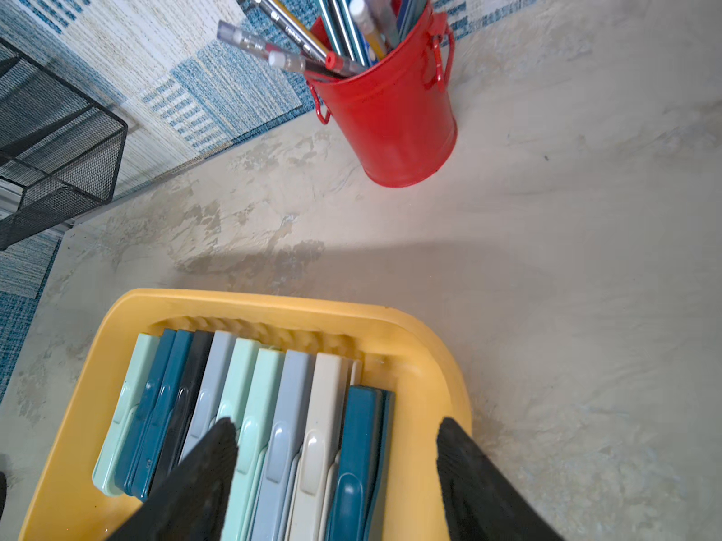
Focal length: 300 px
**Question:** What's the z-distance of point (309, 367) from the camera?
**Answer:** 0.226m or so.

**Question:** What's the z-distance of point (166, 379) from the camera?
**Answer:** 0.276m or so.

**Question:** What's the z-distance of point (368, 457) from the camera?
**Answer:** 0.194m or so.

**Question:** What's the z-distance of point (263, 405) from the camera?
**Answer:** 0.226m or so.

